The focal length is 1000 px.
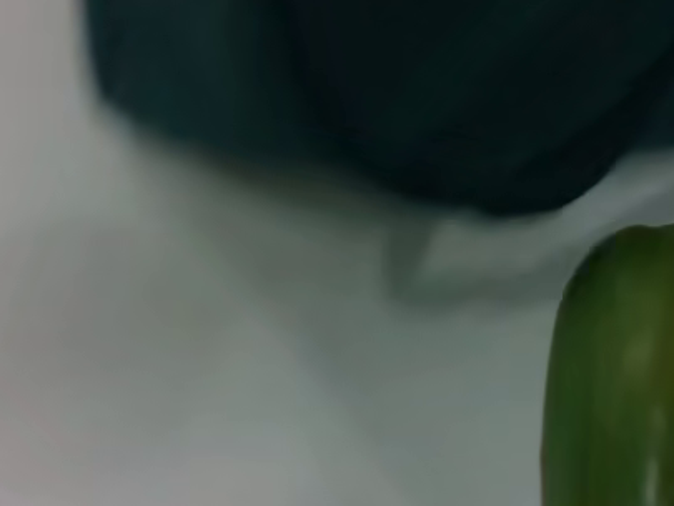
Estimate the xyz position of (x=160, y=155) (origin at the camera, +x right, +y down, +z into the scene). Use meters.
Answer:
(-0.066, -0.036, 0.386)

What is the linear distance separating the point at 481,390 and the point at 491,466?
0.092 feet

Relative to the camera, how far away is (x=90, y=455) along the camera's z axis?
0.317m

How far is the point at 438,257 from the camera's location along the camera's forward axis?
373mm

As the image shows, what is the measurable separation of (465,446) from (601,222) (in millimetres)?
114

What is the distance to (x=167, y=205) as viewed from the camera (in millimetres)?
374

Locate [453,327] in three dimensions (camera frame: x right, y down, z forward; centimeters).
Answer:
(4.1, 2.6, 35.6)

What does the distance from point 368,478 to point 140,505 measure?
7.0 centimetres

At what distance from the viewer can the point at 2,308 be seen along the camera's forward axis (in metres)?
0.344

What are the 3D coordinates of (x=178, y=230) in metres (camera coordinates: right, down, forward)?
(-0.057, -0.008, 0.368)

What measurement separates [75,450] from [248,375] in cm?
5.8

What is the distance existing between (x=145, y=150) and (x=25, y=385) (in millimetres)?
102

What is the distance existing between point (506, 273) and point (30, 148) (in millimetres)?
181

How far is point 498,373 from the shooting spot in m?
0.347

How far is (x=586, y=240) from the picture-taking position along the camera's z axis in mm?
382

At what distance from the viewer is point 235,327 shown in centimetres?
34.8

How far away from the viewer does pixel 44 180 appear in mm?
374

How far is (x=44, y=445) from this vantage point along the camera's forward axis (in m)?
0.317
